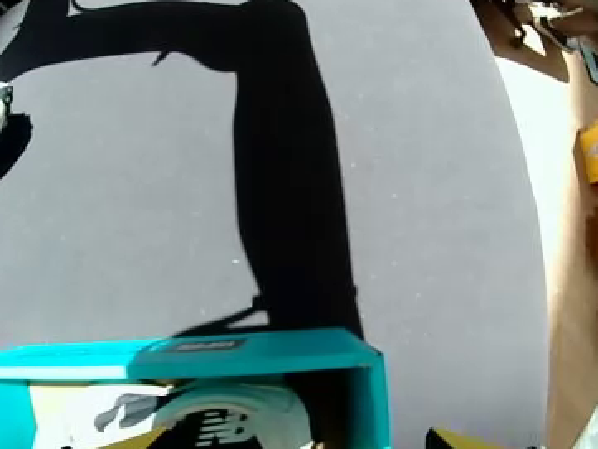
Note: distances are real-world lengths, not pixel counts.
- direct distance point column 206, row 214–point column 534, row 323: 35.7 cm.
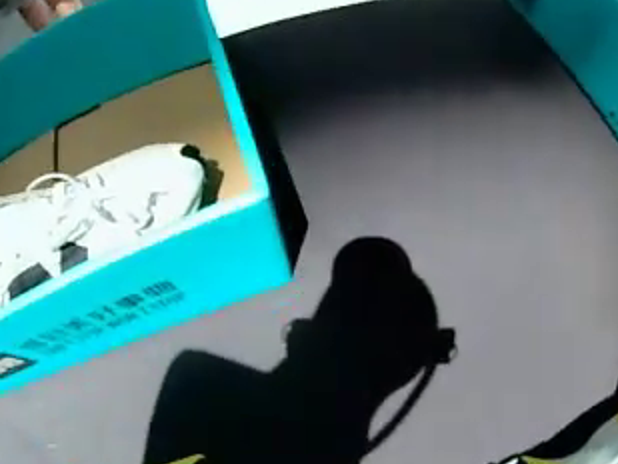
- direct distance point column 305, row 51–point column 29, row 275: 36.9 cm.
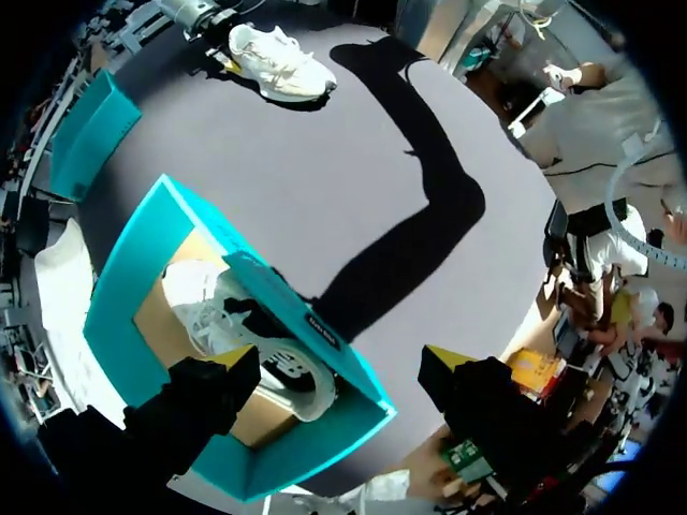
- direct distance point column 245, row 343–point column 288, row 383: 10.0 cm.
